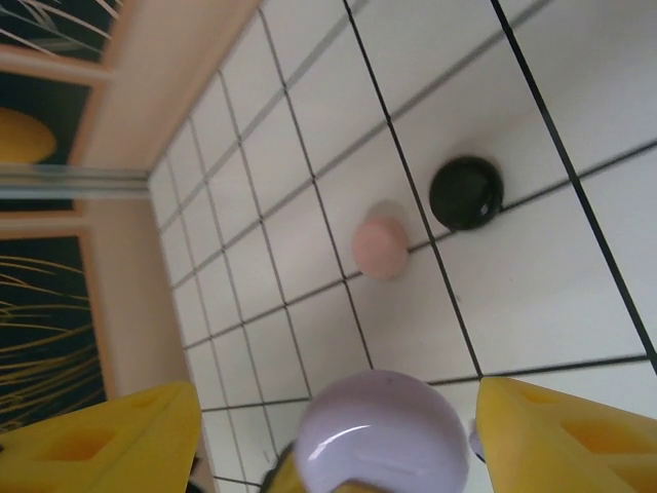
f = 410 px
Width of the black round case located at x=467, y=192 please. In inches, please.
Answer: 1.8 inches
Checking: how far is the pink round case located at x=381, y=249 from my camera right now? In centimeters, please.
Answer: 30.8 centimeters
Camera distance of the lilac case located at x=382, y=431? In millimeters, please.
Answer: 104 millimeters
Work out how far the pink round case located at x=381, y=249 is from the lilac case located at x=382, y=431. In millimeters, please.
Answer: 211 millimeters
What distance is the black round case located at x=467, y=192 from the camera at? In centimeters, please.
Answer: 25.1 centimeters
